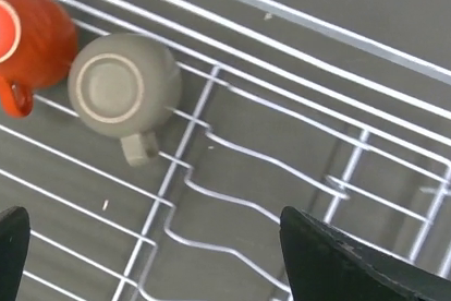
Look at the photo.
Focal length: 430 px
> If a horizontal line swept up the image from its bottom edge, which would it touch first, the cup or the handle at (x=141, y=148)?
the handle
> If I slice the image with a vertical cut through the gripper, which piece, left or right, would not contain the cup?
right
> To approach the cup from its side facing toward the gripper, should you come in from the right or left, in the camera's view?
right
